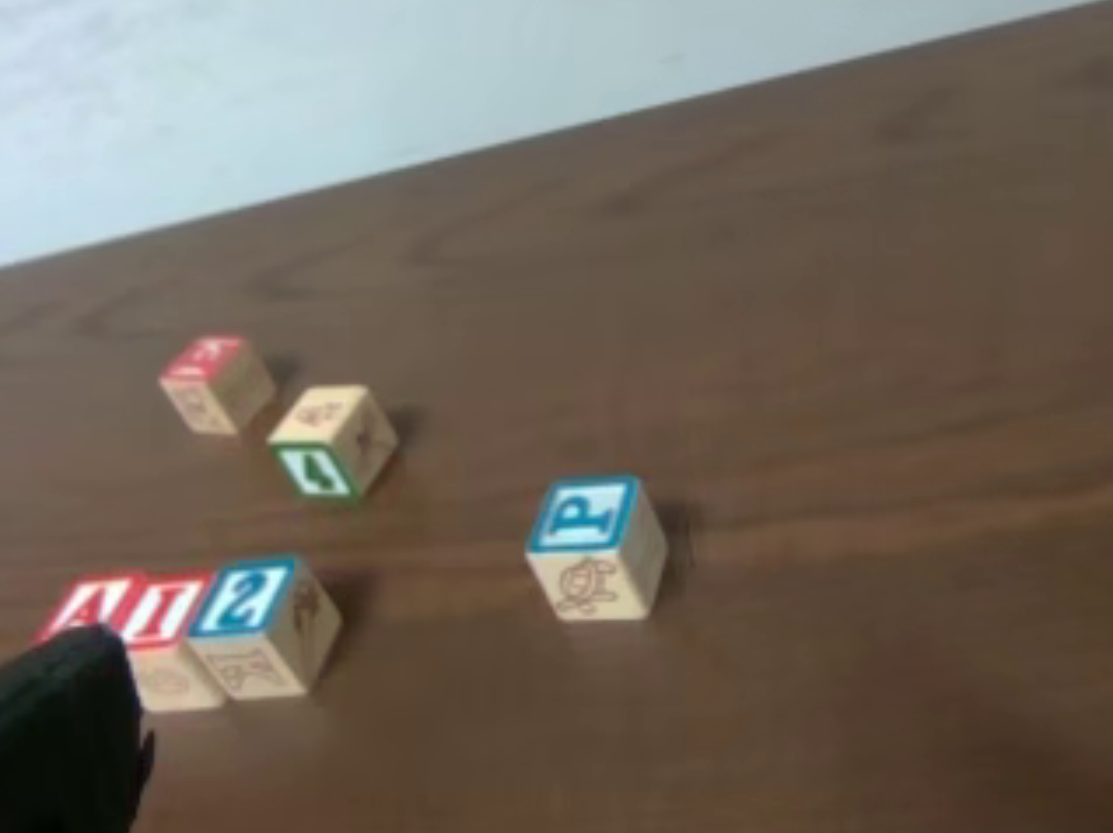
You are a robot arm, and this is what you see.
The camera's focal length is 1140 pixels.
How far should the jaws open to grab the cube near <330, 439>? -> 4.0 cm
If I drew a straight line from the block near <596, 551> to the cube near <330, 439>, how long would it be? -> 13.4 cm
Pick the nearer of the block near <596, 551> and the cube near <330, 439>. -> the block
